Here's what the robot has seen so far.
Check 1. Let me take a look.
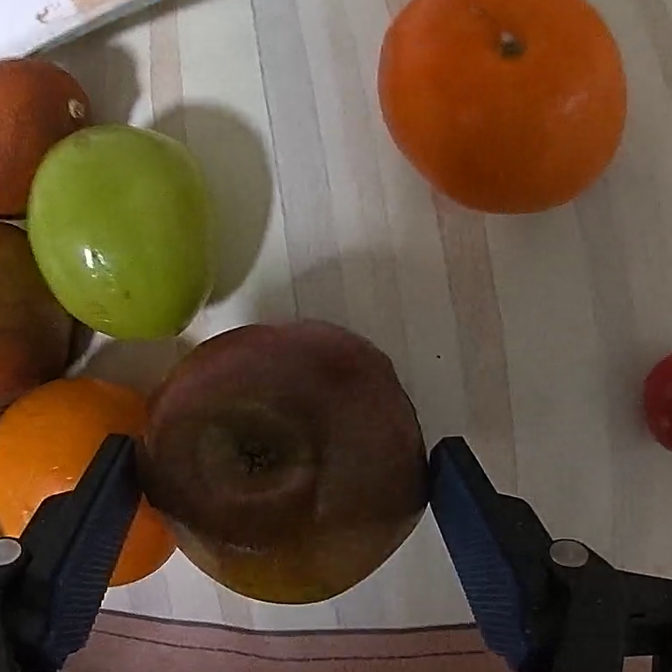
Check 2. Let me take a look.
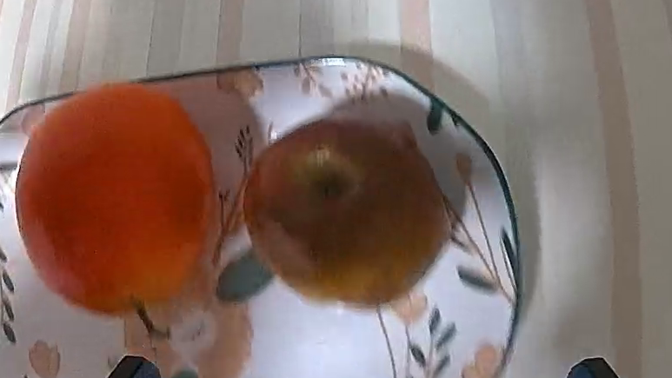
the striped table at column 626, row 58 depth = 20.0 cm
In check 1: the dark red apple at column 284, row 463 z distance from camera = 9.2 cm
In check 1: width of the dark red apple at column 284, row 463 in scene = 5.4 cm
